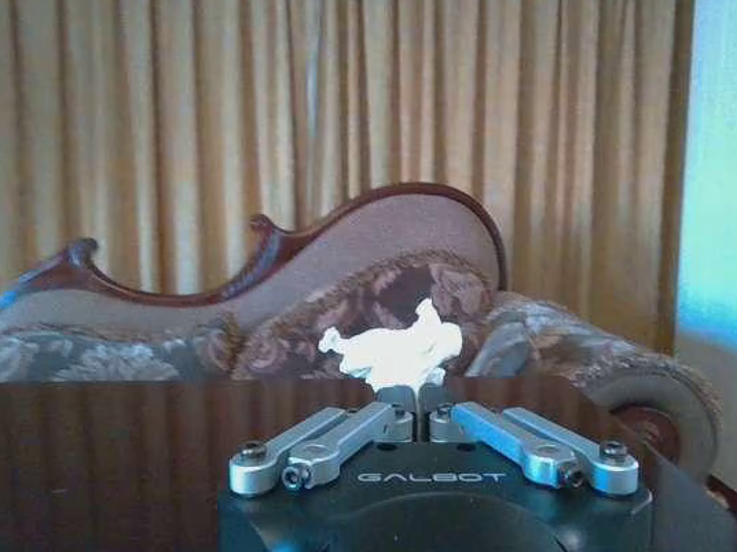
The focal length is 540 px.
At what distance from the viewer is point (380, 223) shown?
67.81 inches

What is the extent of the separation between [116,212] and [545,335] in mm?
1793

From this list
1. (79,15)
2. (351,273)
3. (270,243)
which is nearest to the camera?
(351,273)

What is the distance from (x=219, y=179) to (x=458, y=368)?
1464 millimetres

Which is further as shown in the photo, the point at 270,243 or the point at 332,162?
the point at 332,162

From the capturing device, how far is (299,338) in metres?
1.499

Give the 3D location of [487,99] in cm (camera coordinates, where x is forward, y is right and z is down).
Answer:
(226.7, 50.9, -75.6)

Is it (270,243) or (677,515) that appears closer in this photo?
(677,515)

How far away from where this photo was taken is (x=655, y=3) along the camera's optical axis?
223.4cm

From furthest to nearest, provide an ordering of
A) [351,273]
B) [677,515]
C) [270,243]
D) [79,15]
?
[79,15], [270,243], [351,273], [677,515]

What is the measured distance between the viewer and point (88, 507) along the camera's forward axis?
1.156ft

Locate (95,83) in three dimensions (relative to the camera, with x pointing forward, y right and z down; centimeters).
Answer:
(214.8, -108.0, -76.8)

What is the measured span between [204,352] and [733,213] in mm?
1671

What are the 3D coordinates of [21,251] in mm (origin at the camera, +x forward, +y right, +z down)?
(2229, -1417, -99)

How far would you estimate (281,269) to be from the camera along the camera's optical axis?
176.0cm

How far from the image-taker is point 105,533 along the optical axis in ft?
1.070

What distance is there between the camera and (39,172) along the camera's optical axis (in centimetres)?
218.5

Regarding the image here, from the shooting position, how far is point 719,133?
1719mm

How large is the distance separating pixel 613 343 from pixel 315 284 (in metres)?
0.918

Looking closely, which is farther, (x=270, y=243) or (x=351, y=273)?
(x=270, y=243)

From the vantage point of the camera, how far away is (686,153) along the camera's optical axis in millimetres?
1912

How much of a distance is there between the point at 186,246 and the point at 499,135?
139.4cm

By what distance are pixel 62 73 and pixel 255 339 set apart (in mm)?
1467
